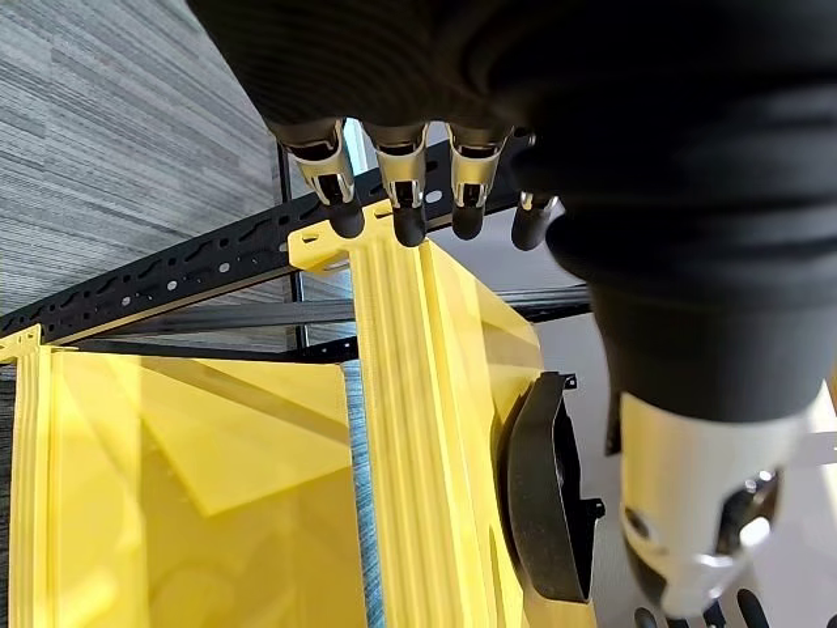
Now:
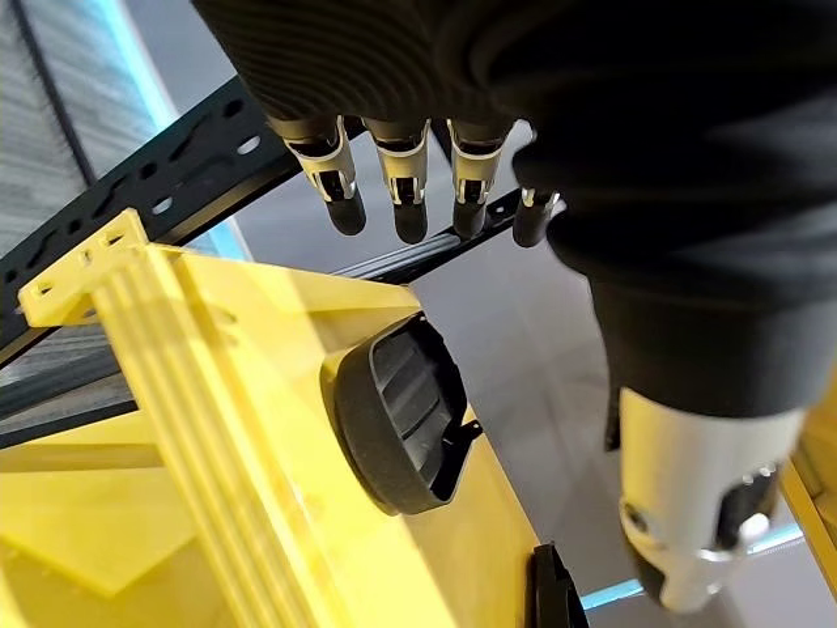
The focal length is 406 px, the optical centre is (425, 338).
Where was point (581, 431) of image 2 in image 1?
hidden
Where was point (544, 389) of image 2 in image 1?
hidden
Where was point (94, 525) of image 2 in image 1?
[215, 448]
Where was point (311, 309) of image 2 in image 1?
[482, 320]
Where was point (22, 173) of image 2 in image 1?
[240, 146]
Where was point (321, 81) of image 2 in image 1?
on the gripper
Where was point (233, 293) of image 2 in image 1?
[449, 284]
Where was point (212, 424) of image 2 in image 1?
[417, 386]
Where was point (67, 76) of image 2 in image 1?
hidden
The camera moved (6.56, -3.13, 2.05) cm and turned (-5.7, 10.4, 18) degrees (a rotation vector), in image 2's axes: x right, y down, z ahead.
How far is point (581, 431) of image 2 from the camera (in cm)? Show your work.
Match in image 1: hidden, so can't triangulate
Depth by eye ≈ 91.9 cm
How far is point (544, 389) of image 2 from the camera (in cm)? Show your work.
Match in image 1: hidden, so can't triangulate
Depth by eye ≈ 93.0 cm
